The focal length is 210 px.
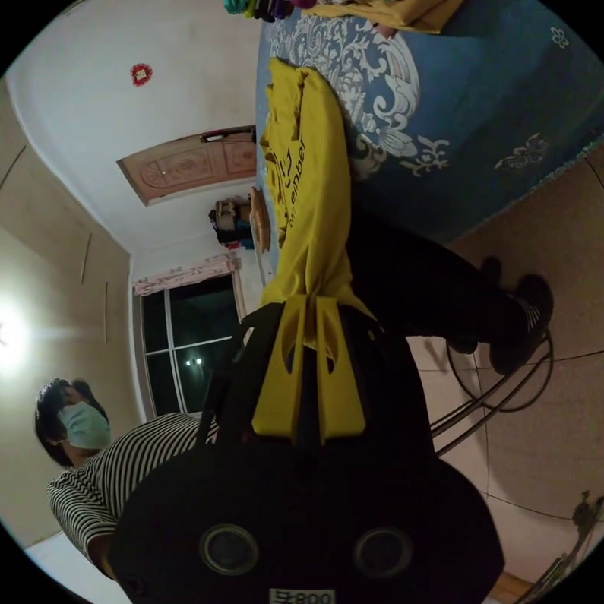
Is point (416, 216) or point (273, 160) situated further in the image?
point (273, 160)

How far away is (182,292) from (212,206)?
2.11m

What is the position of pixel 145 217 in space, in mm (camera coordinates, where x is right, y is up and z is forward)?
(-3289, 1774, 3594)

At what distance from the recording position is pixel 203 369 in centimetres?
429.2

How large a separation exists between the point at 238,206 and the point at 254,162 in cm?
101.9

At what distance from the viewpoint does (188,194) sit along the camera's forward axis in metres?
3.51

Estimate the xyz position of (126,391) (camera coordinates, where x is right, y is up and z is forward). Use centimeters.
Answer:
(-368.4, -183.3, 332.5)

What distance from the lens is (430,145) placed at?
0.19m

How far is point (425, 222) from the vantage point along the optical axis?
1.176 ft

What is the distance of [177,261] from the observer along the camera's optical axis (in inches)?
177.58

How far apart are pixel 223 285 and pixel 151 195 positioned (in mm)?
2523

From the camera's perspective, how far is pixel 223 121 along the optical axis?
2359 mm

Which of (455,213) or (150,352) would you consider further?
(150,352)

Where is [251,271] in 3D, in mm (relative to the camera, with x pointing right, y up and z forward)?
(-1146, 689, 4700)

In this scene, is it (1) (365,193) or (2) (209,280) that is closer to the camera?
(1) (365,193)

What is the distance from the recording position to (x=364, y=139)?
9.35 inches

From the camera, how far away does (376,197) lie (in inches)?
12.48

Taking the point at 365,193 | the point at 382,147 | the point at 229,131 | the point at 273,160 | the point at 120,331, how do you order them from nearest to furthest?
the point at 382,147, the point at 365,193, the point at 273,160, the point at 229,131, the point at 120,331

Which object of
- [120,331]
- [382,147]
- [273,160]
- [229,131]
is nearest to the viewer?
[382,147]

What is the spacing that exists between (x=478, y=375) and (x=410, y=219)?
0.98 m

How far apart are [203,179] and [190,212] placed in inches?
34.34

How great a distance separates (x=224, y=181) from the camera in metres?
3.64

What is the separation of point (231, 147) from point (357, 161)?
3.78m
